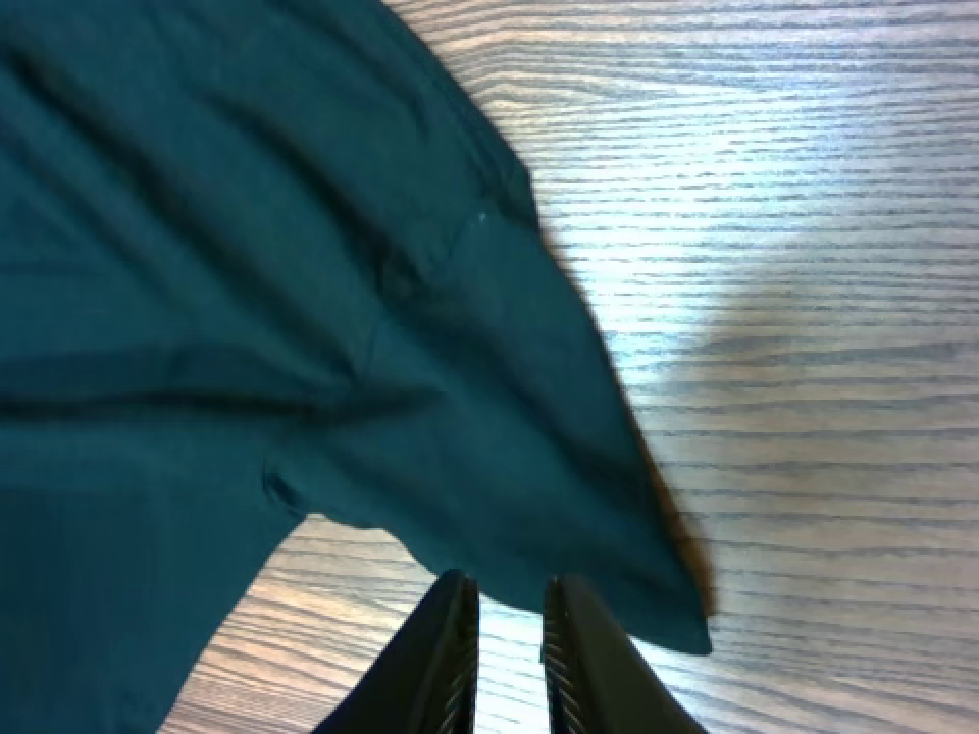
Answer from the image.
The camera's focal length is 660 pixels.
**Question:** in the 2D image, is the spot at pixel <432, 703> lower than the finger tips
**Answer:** yes

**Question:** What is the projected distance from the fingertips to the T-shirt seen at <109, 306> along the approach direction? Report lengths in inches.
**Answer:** 8.0 in

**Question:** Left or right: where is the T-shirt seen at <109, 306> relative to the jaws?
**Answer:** left

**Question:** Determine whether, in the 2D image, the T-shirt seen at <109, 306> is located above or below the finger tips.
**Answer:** above

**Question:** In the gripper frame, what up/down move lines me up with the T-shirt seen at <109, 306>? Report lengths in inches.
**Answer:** 1.1 in down

